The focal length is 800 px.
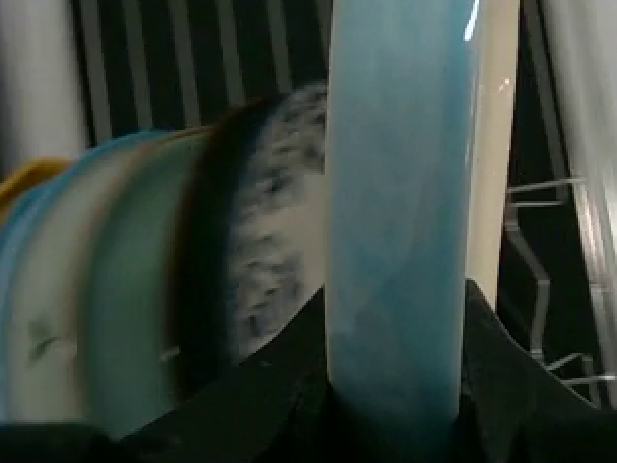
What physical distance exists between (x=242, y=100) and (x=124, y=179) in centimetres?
16.2

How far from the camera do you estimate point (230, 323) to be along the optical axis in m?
0.296

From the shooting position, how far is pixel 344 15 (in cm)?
8.3

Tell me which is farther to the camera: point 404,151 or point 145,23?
point 145,23

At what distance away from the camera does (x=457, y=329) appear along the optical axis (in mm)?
87

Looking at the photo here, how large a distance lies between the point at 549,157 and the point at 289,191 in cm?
16.9

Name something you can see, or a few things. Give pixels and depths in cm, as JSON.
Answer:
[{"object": "blue-floral plate", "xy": [268, 222], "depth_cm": 31.7}, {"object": "blue-and-cream plate", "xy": [415, 70], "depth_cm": 8.0}, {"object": "mint green plate", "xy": [141, 293], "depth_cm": 33.1}]

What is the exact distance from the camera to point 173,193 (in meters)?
0.331

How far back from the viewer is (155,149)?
0.355 metres

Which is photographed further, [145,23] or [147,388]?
[145,23]

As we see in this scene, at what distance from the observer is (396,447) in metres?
0.090

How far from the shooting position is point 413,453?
90mm

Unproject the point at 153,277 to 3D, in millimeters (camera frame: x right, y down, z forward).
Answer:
(-60, 18, 331)

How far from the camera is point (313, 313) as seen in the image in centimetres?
12.0

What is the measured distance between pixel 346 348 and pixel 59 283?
26.5 centimetres

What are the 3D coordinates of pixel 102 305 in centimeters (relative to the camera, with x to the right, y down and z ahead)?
(-7.8, 2.8, 32.8)

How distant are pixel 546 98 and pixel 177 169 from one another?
0.687 feet

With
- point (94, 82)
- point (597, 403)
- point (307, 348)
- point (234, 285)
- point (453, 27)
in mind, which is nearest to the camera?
point (453, 27)
